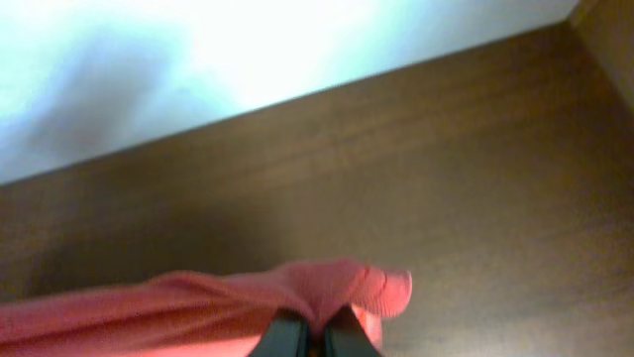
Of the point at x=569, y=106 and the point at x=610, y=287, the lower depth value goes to the point at x=610, y=287.
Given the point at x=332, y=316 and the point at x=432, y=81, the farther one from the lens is the point at x=432, y=81.
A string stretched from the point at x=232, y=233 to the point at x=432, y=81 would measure 42.0 centimetres.
